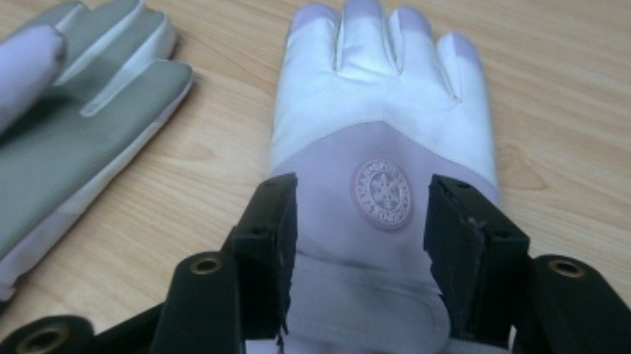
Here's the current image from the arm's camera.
[request] Can you tell how far the round emblem is from the camera?
[reply] 5.0 inches
[request] Am I right that the round emblem is wider than 0.3 inches? Write 1 for yes and 0 for no.
[reply] 1
[request] The round emblem at (383, 194) from the glove at (94, 87), distance?
[reply] 6.7 inches
